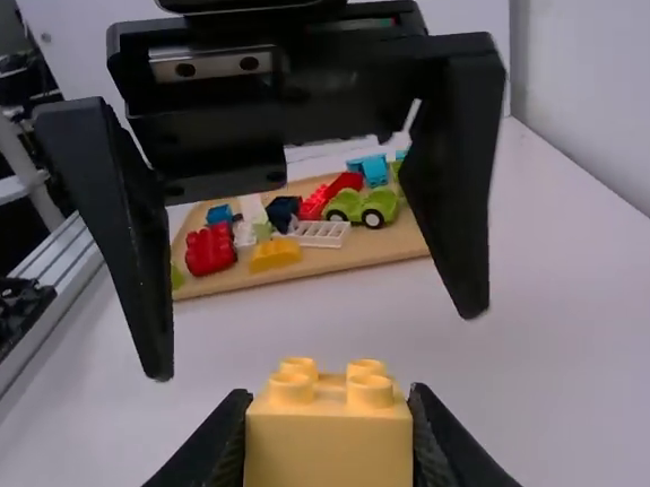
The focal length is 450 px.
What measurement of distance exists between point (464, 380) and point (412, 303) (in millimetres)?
105

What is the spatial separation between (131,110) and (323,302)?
33.7 centimetres

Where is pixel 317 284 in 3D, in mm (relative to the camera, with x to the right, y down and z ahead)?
(-9, 45, 495)

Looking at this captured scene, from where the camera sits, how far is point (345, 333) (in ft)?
1.37

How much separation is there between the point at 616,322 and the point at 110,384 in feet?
1.50

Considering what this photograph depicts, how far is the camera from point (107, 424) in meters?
0.38

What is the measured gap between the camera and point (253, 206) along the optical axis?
26.80 inches

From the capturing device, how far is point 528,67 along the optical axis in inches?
30.17

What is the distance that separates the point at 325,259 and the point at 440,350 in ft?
0.64

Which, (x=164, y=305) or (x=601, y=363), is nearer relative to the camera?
(x=164, y=305)

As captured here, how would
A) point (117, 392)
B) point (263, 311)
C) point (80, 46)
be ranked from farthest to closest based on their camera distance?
1. point (80, 46)
2. point (263, 311)
3. point (117, 392)

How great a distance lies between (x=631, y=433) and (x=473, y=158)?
0.851 feet

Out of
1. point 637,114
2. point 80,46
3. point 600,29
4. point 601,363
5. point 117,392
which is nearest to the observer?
point 601,363

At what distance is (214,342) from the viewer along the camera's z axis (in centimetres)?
44.5

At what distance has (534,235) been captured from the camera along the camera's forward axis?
49.0cm

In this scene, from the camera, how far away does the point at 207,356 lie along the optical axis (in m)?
0.43

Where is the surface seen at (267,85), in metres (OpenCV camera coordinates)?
(-0.020, -0.054, 0.152)

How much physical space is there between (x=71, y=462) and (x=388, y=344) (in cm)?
27.9

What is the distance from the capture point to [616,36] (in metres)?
0.52

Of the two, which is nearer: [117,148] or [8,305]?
[117,148]

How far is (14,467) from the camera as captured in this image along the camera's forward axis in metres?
0.36

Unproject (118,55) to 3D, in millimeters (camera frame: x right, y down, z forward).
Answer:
(-61, -55, 130)

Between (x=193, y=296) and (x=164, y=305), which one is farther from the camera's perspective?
(x=193, y=296)
